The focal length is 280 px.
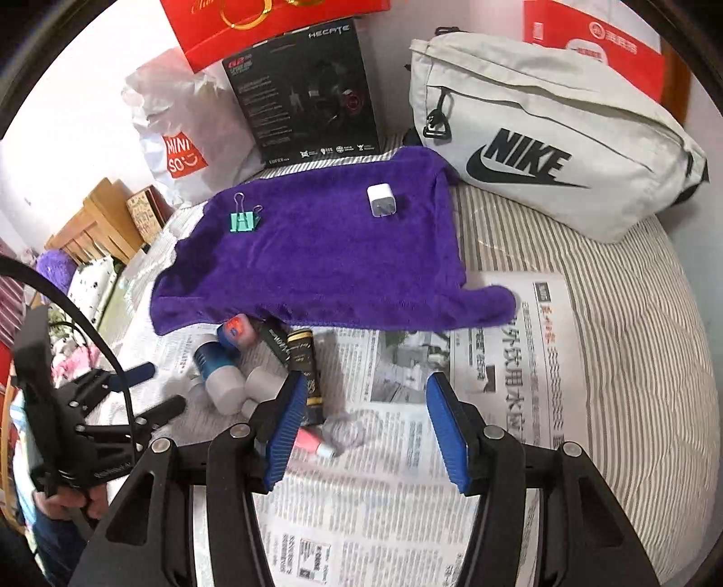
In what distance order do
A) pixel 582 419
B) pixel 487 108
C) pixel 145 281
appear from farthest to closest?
1. pixel 145 281
2. pixel 487 108
3. pixel 582 419

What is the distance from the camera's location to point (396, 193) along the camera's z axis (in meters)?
0.324

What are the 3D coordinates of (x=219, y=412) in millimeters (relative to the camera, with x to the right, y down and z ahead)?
(-125, 88, 199)

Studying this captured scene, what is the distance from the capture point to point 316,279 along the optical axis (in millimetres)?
275

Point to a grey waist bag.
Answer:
(565, 149)

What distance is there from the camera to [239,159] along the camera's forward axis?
1.315 feet

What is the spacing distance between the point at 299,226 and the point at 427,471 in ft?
0.968

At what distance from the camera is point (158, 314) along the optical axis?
0.272 meters

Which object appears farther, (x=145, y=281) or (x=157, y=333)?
(x=145, y=281)

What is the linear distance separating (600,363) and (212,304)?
1.212 ft

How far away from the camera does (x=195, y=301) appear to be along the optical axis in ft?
0.821

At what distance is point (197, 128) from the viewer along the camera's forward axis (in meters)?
0.295

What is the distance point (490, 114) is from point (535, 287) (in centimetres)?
19.0

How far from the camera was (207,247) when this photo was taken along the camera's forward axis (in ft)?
1.089

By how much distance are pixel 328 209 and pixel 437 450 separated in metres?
0.292

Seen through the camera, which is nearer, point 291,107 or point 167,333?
point 167,333

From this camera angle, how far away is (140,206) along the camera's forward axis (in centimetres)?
61.2

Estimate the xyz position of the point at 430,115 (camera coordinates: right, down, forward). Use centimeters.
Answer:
(7.2, -22.0, 25.7)
